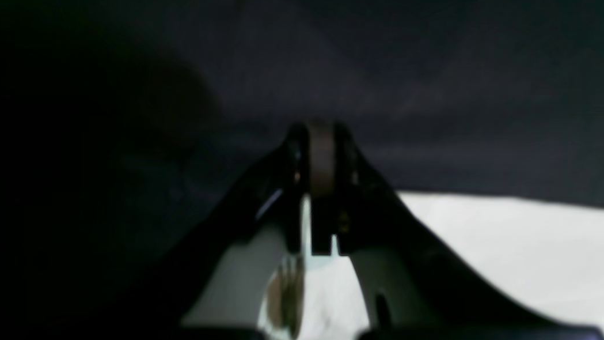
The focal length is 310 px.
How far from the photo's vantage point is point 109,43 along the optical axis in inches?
5.60

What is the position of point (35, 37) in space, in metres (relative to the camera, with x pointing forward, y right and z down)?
(0.138, -0.117, -0.058)

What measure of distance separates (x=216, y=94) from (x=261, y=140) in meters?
0.03

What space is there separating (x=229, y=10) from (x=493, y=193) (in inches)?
7.02

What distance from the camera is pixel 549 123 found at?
0.594 ft

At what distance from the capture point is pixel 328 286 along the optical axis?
0.18 m

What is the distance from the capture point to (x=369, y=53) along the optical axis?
159 millimetres

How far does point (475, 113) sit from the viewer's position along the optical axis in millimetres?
173

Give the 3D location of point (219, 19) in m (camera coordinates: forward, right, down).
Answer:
(0.147, -0.039, -0.071)

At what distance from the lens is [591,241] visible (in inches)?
7.90

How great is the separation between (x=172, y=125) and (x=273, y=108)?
0.05m

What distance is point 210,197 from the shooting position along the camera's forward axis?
160 mm

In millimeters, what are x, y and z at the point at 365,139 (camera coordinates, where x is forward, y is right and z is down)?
(166, 34, -17)

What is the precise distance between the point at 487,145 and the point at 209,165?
157 millimetres

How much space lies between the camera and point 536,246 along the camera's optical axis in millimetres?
195

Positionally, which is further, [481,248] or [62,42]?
[481,248]

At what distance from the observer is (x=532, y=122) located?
0.589 ft

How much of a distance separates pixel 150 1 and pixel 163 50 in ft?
0.07

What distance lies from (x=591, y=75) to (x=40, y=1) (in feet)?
0.96
